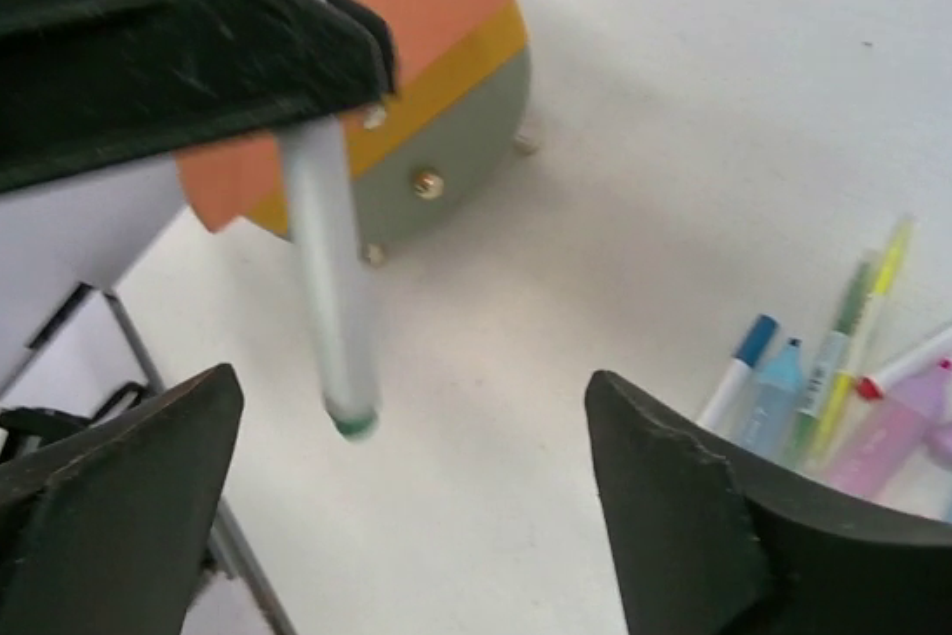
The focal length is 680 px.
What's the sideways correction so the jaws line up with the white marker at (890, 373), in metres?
right by 0.229 metres

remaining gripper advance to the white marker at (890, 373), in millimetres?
107 millimetres

